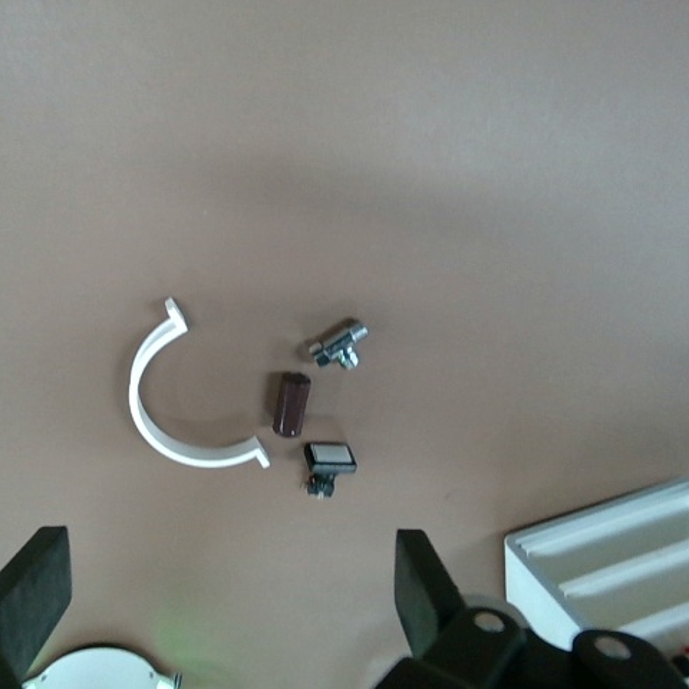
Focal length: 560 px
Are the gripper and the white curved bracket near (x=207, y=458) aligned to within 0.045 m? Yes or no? No
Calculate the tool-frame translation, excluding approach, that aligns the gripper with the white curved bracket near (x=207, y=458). 51 mm left, then 82 mm down
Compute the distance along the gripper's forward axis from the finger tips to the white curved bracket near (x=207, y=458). 393 mm
